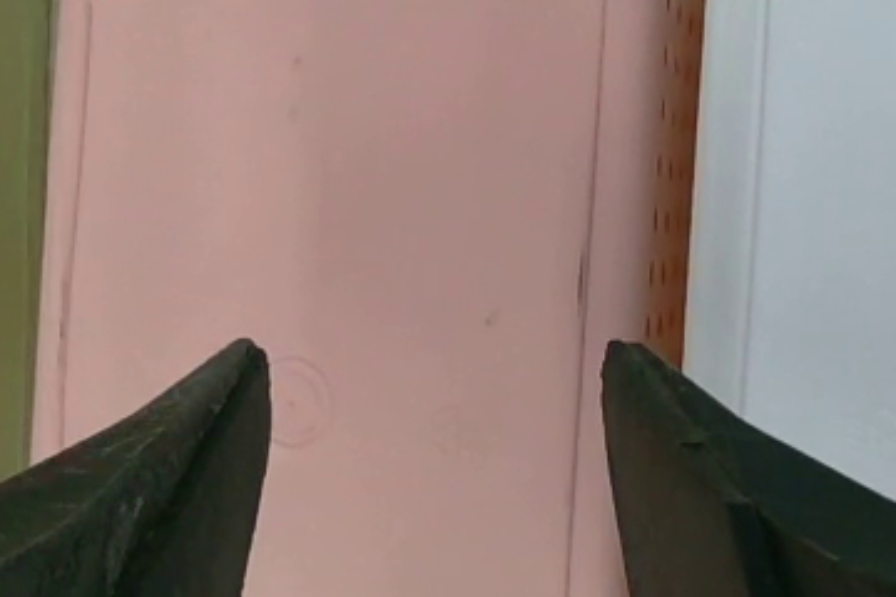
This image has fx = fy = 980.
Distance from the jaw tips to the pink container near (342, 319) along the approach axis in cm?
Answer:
7.4
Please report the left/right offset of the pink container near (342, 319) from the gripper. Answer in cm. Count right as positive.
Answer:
-3.0
